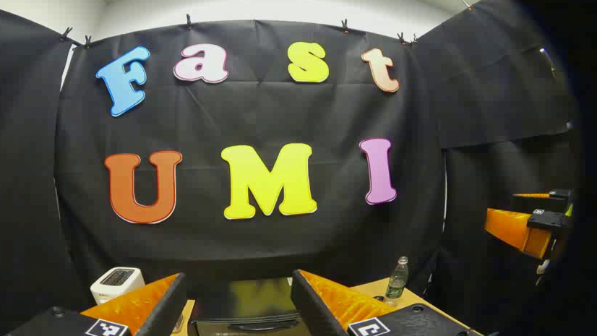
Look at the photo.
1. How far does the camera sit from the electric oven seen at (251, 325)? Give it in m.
0.316
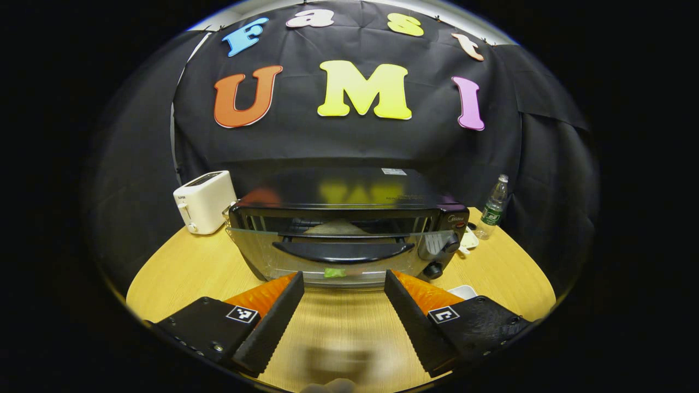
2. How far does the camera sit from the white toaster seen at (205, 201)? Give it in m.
0.339
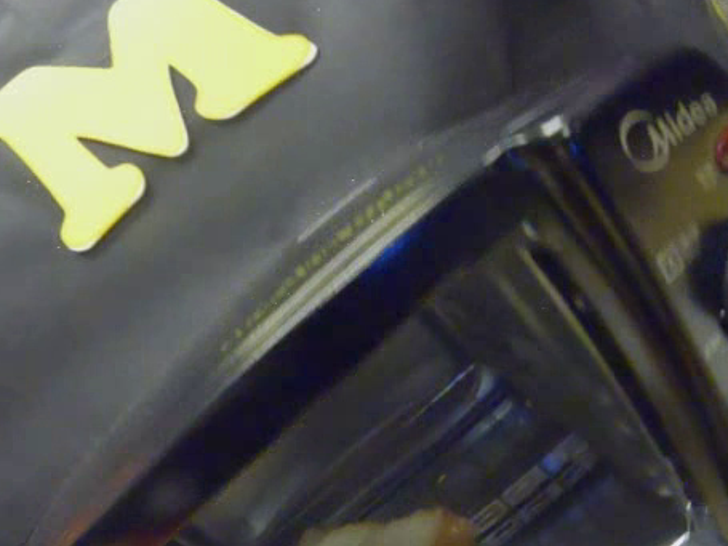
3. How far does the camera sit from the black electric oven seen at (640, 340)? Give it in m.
0.100
